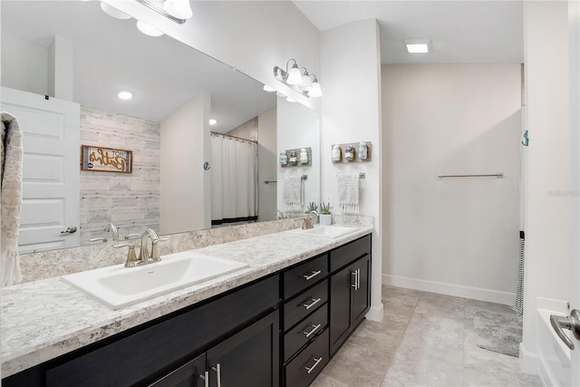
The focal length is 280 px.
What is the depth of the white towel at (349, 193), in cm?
267.6
